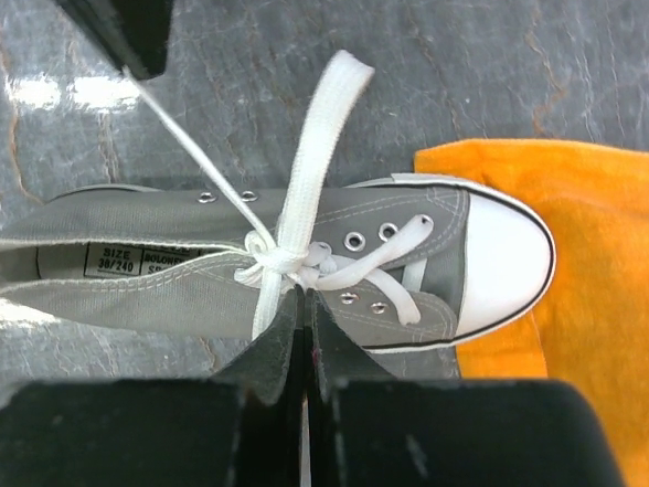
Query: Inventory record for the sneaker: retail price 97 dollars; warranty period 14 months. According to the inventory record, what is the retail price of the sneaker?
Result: 97 dollars
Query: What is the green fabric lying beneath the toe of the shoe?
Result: The fabric is orange, not green.
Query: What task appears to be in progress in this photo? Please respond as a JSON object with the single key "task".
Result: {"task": "tying or untying a shoelace"}
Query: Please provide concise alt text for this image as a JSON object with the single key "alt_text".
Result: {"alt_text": "Overhead view of a canvas sneaker on a stone-like surface, with dark gripper parts near its laces and a cloth beside the toe."}
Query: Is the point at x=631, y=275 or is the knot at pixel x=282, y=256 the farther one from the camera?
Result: the point at x=631, y=275
